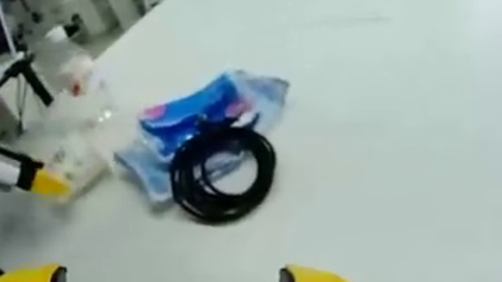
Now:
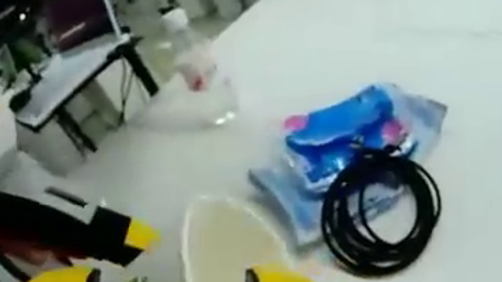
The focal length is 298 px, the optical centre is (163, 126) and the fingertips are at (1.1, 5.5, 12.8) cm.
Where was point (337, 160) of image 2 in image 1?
[186, 137]
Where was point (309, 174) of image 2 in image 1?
[161, 150]
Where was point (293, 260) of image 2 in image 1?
[152, 219]
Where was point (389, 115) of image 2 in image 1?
[232, 95]
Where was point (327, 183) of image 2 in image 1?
[175, 154]
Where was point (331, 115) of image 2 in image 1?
[186, 102]
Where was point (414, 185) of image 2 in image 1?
[255, 150]
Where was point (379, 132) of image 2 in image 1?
[222, 109]
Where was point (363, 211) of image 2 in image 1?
[207, 173]
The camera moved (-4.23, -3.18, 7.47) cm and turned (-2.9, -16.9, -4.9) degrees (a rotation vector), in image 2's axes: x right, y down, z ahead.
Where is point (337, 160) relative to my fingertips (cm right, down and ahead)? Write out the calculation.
Same point in image 1: (186, 137)
Lens distortion: too large to triangulate
Depth: about 25.2 cm
Right of the camera: about 16.8 cm
Down from the camera: about 3.3 cm
Offset = (right, down, depth) - fingertips = (16.8, 3.3, 25.2) - (1.1, 5.5, 12.8) = (15.7, -2.2, 12.4) cm
Between the fingers? no
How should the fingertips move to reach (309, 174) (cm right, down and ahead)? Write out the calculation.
Same point in image 1: (161, 150)
Lens distortion: too large to triangulate
Depth: about 25.8 cm
Right of the camera: about 13.9 cm
Down from the camera: about 4.6 cm
Offset = (right, down, depth) - fingertips = (13.9, 4.6, 25.8) - (1.1, 5.5, 12.8) = (12.8, -0.9, 13.0) cm
Between the fingers? no
